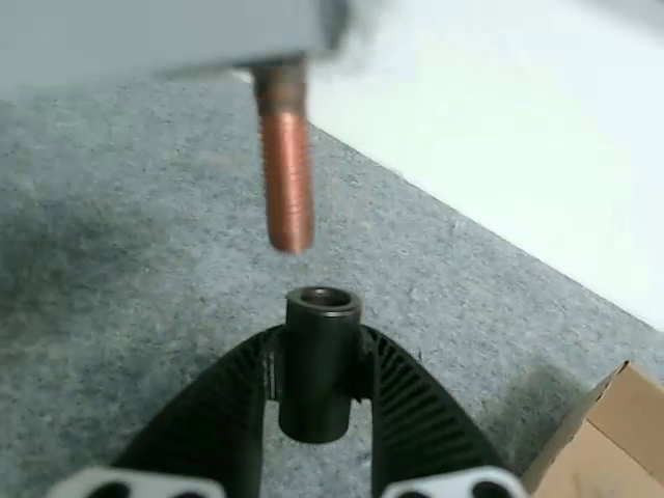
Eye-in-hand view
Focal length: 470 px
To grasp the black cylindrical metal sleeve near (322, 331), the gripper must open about 1.7cm.
